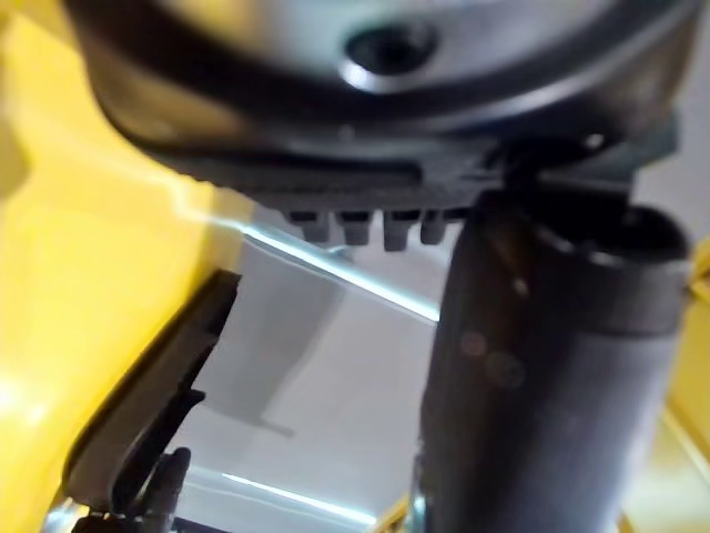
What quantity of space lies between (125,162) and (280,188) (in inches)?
6.25

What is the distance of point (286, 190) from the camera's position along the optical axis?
0.07 m

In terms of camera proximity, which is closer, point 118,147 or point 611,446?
point 611,446

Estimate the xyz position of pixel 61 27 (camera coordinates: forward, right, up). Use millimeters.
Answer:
(97, -94, 78)

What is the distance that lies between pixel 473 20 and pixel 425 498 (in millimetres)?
88

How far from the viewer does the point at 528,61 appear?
0.04m

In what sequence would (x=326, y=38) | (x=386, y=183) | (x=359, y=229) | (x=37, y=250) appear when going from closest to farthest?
(x=326, y=38) → (x=386, y=183) → (x=359, y=229) → (x=37, y=250)

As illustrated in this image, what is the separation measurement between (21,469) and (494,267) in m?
0.27

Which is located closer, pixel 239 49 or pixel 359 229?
pixel 239 49

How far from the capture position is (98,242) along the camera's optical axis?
18.4cm

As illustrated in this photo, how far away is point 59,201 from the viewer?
0.493ft

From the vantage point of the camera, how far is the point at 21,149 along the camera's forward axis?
120mm

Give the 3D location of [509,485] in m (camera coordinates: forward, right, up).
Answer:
(0.057, 0.024, -0.034)

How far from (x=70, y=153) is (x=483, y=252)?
17.8 centimetres

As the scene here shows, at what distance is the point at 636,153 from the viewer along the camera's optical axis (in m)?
0.05

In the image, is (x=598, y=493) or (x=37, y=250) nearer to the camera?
(x=598, y=493)

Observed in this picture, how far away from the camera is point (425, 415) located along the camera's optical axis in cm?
8.1

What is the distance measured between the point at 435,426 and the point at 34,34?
0.15m

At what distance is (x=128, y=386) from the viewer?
24.7 centimetres

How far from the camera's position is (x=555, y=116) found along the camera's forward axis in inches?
1.76

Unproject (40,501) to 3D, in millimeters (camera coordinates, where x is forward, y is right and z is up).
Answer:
(199, -204, -134)

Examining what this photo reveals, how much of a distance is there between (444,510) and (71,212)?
202 millimetres

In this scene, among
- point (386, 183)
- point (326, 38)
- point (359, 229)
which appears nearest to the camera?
point (326, 38)
